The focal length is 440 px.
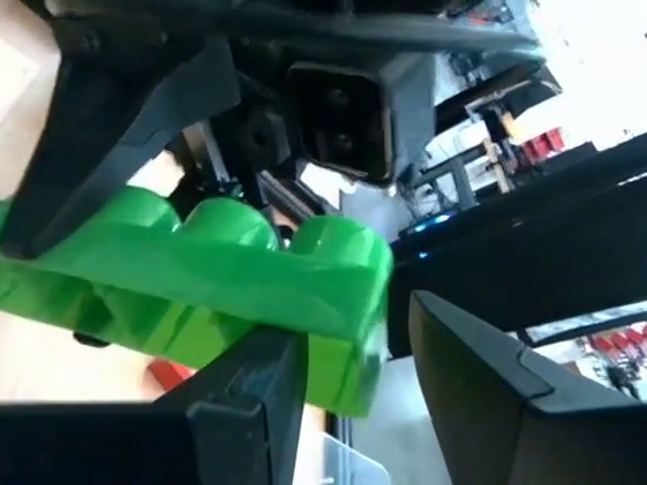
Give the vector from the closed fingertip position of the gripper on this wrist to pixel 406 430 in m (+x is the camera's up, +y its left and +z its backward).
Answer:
(-0.980, -0.431, -2.228)

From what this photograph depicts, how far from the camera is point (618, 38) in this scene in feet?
10.050

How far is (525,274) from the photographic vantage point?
122.0cm

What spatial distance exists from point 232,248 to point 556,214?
3.969ft

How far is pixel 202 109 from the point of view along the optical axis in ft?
0.424

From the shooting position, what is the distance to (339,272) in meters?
0.086

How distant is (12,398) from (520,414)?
12.86 inches

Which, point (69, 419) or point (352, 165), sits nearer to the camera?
point (69, 419)

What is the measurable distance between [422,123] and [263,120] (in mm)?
58

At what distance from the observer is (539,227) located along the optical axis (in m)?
1.161

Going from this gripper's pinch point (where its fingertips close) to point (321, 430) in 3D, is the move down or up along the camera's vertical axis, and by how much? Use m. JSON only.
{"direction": "down", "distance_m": 0.199}

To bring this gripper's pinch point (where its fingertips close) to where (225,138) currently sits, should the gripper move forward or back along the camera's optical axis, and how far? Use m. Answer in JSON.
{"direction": "forward", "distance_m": 0.055}

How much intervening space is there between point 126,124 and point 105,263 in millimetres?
38

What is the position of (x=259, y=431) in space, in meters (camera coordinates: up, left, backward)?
(-0.025, 0.009, -0.058)

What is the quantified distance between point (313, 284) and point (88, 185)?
0.061 meters

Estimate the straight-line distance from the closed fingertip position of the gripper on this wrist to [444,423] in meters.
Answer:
0.033

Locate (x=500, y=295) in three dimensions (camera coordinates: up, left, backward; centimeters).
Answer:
(-15.4, -51.3, -128.3)

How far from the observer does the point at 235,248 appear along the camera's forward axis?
0.307 feet

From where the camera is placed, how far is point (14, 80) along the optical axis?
0.367 m

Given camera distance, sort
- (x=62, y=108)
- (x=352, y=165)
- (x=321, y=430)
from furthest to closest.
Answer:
(x=321, y=430), (x=352, y=165), (x=62, y=108)

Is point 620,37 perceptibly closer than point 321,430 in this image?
No

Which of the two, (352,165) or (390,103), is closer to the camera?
(390,103)

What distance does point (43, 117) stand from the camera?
0.375m

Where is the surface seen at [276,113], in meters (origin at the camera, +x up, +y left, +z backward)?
(0.047, 0.017, -0.160)

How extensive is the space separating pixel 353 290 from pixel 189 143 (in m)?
0.102

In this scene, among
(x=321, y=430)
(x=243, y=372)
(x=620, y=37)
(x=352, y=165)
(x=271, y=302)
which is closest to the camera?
(x=243, y=372)

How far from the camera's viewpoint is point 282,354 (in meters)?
0.072
